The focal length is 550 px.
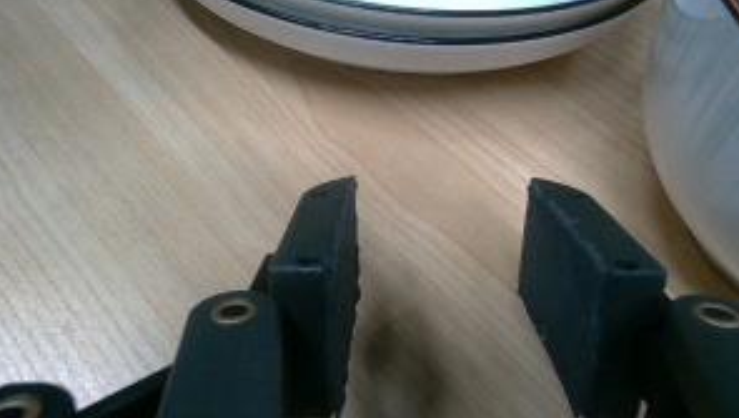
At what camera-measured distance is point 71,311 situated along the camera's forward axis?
0.381 feet

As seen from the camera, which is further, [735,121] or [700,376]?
[735,121]

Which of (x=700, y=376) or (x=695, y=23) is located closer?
(x=700, y=376)

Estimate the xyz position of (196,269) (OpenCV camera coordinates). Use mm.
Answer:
(-39, 13, 123)

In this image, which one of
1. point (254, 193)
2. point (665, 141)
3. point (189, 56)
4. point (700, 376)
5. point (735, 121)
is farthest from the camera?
point (189, 56)

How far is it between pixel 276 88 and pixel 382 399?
0.304 feet

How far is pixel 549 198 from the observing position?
3.54 inches

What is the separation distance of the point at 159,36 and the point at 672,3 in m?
0.141

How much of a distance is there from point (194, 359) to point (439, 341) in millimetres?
66

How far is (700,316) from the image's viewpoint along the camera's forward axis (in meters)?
0.066

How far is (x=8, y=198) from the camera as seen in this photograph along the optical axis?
132 millimetres

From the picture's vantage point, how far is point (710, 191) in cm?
9.8

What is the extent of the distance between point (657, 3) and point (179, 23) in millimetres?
167

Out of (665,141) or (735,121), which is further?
(665,141)

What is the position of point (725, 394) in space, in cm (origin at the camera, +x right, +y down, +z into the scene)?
(3.6, 1.9, 5.4)

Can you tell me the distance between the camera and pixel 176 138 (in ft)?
0.475

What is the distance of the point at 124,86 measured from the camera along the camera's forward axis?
15.5cm

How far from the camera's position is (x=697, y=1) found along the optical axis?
94mm

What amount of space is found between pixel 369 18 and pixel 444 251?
5.6 cm

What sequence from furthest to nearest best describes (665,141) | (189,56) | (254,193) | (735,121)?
(189,56), (254,193), (665,141), (735,121)

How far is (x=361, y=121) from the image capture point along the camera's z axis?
152 mm

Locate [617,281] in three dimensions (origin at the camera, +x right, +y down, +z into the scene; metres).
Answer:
(0.032, 0.009, 0.070)

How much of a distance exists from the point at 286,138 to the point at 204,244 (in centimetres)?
3.7
